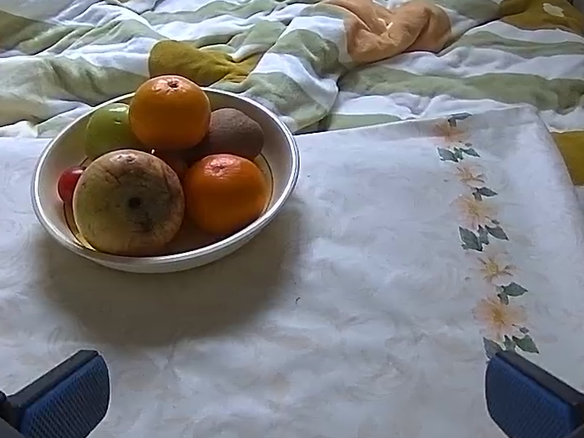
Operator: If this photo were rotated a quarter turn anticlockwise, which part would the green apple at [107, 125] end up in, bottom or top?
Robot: Bottom
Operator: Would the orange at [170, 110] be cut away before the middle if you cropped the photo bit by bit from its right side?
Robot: No
